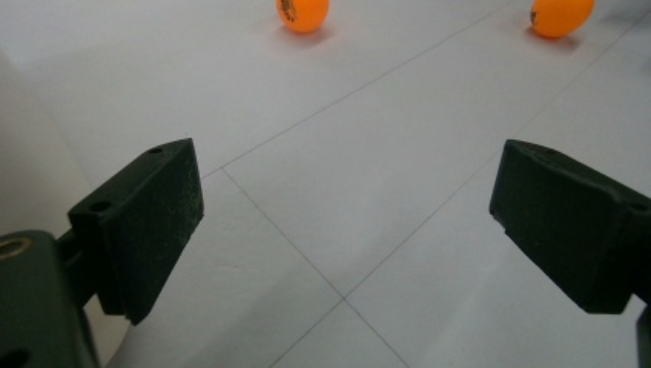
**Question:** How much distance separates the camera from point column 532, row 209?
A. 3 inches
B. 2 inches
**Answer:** A.

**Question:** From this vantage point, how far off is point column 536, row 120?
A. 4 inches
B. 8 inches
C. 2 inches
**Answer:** B.

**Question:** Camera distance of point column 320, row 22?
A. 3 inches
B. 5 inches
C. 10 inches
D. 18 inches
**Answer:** C.

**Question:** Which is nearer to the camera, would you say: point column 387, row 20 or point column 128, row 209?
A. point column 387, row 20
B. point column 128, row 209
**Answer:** B.

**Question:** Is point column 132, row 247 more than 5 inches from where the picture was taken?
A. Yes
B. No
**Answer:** B.

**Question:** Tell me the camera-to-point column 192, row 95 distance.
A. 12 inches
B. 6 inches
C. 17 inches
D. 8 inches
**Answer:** D.

